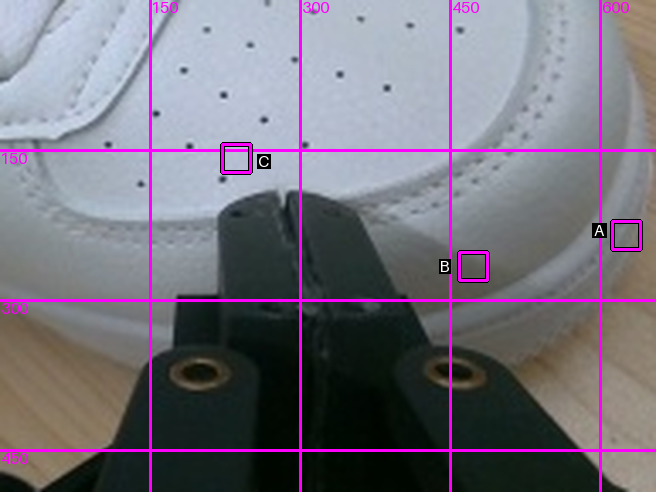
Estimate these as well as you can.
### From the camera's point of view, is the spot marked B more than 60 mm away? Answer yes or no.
Yes.

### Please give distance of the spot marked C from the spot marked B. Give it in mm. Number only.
39

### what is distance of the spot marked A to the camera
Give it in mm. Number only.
143

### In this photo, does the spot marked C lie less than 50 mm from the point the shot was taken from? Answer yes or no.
No.

